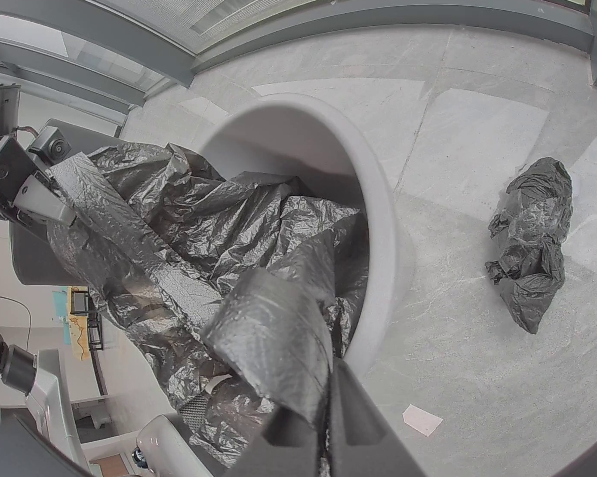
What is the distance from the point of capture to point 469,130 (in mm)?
244

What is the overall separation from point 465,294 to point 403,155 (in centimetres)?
21.8

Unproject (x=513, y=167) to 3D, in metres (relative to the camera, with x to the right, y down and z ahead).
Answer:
(0.278, -0.096, 0.206)

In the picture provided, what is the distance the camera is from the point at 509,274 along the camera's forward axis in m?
0.173

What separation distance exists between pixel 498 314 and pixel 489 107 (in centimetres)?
29.1

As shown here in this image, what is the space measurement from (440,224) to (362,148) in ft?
0.771

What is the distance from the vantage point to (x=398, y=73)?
0.318 metres

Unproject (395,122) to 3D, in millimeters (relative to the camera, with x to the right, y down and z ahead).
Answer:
(154, -189, 317)

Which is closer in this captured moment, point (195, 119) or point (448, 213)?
point (448, 213)

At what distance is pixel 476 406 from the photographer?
0.640ft

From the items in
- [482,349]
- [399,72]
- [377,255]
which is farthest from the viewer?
[399,72]

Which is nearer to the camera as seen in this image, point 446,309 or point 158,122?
point 446,309

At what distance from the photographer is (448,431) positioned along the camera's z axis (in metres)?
0.208

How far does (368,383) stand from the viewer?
11.59 inches

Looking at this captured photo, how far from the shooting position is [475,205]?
236 millimetres

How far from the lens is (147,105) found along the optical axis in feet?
5.606

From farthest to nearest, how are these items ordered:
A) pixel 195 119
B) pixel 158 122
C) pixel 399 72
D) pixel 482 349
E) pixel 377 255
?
pixel 158 122, pixel 195 119, pixel 399 72, pixel 482 349, pixel 377 255

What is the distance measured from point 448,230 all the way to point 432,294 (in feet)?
0.291

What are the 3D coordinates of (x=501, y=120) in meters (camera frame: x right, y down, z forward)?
(0.280, -0.170, 0.214)

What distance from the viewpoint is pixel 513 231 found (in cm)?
16.1

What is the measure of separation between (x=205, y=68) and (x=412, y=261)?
116.1 centimetres

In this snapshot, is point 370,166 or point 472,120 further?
point 472,120

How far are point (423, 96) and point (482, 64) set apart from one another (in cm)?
12.0
